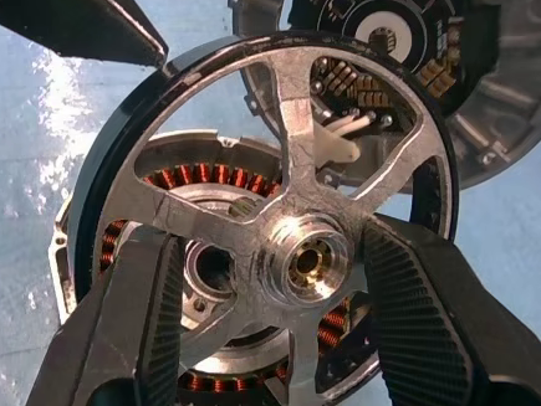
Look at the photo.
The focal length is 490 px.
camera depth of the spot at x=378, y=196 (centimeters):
10.1
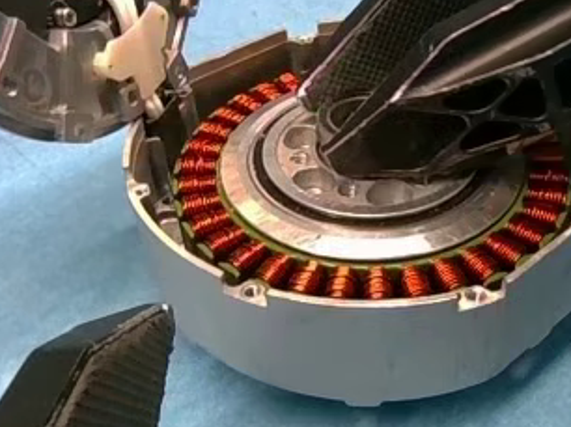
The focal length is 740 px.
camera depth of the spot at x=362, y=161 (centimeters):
13.0
